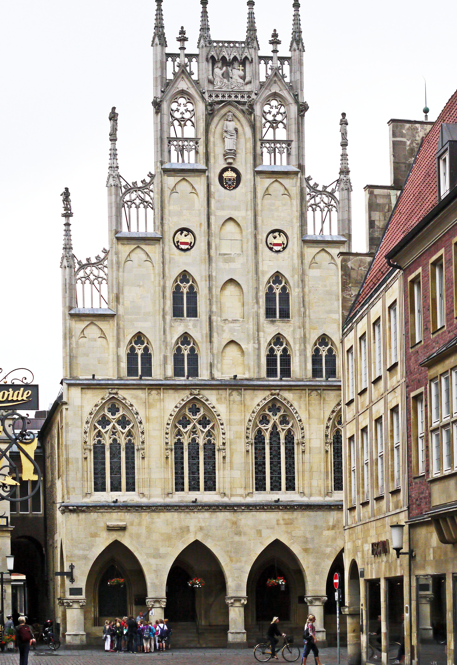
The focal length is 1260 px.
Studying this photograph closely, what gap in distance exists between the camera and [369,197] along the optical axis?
38562 millimetres

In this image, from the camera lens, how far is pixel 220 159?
5381 centimetres

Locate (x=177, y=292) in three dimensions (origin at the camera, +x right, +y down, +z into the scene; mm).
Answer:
(-2118, -1659, 52656)

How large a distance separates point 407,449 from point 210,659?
55.6ft

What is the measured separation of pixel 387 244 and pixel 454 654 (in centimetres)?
1314

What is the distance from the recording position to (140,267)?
172 feet

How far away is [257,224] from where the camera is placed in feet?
175

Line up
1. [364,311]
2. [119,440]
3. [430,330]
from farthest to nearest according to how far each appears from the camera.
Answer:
[119,440]
[364,311]
[430,330]

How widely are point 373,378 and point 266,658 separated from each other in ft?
43.7

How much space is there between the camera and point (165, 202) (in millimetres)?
53062

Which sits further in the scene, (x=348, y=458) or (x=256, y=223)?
(x=256, y=223)

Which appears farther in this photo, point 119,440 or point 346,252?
point 119,440

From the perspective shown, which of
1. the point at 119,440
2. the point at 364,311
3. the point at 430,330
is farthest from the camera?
the point at 119,440

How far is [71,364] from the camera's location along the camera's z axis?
5131cm

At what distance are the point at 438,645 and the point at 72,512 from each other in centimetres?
2659

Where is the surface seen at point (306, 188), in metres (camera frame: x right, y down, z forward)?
(3.36, -6.20, 54.12)

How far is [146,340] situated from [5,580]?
37.4 ft

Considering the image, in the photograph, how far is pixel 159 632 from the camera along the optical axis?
49.1 metres

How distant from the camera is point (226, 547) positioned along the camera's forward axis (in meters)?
51.1

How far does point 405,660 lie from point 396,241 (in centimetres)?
1082

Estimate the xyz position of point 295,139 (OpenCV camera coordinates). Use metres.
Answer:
(2.92, -8.34, 54.38)

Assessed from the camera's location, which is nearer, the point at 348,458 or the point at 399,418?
the point at 399,418

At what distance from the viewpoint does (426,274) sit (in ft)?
89.6
